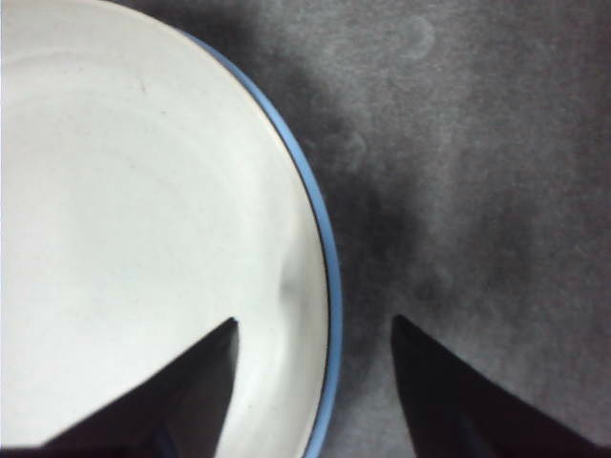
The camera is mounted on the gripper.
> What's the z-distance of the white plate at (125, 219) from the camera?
165 millimeters.
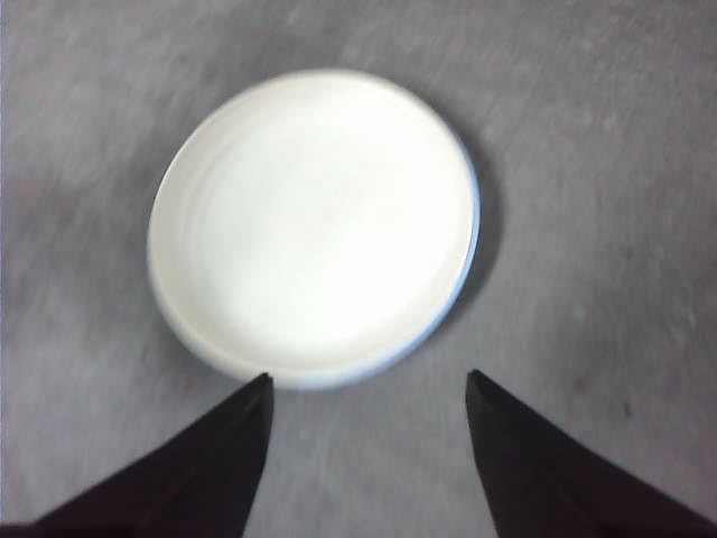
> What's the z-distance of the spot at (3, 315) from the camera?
396 millimeters.
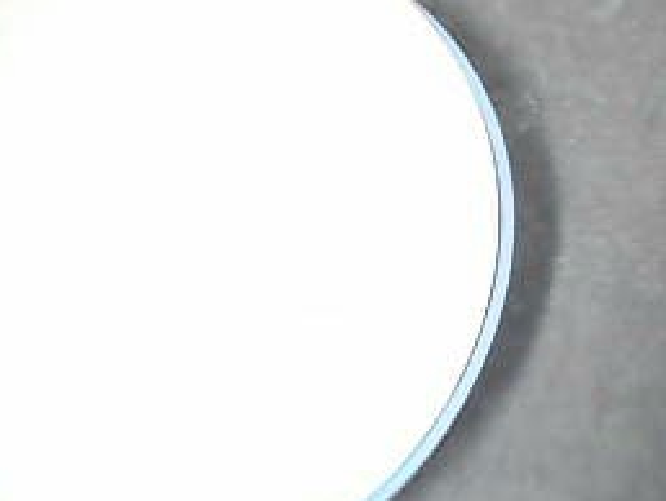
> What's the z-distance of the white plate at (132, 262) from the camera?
345 millimeters.
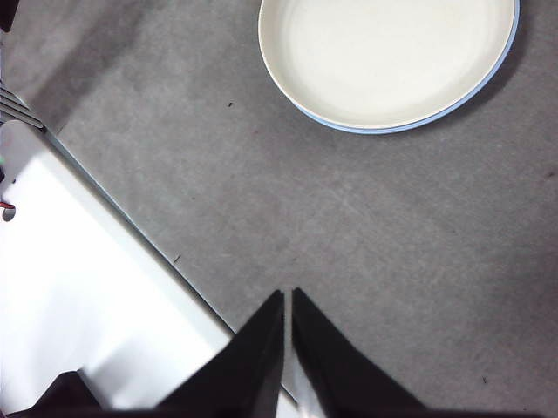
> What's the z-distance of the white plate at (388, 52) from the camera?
338 millimeters.
